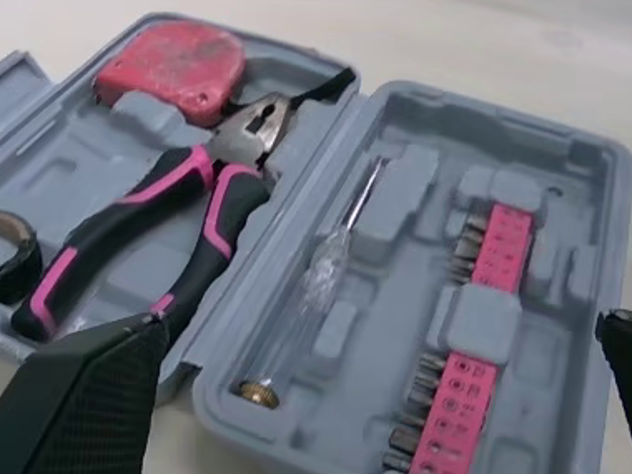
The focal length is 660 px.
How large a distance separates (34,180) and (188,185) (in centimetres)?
6.4

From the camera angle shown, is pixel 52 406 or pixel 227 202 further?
pixel 227 202

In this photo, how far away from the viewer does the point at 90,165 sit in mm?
273

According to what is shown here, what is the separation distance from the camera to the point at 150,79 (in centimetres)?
30.3

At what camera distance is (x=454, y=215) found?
267 mm

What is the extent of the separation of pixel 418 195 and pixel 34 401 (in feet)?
0.70

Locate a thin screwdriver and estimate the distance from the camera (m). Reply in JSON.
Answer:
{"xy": [328, 260], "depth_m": 0.240}

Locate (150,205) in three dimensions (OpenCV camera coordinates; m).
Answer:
(-0.063, -0.011, 0.251)

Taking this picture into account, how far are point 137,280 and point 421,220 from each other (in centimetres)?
11.4

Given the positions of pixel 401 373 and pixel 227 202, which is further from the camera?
pixel 227 202

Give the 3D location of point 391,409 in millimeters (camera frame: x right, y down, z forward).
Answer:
(24, 56, 205)

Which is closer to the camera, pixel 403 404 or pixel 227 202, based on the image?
pixel 403 404

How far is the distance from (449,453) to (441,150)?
0.16m

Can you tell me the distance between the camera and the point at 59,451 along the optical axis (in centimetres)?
6.4

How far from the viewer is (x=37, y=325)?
8.30 inches

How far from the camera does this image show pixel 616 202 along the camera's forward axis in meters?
0.27

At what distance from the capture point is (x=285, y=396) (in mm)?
205

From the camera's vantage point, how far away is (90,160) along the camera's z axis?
275 millimetres
